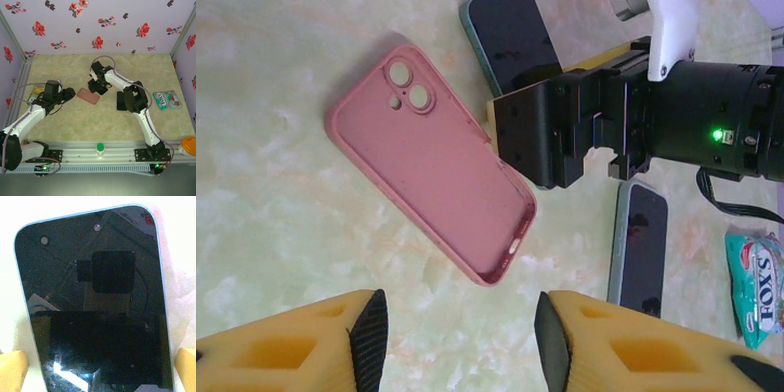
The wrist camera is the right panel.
jaw tip to the pink phone case located at (431, 162) distance	16.3 cm
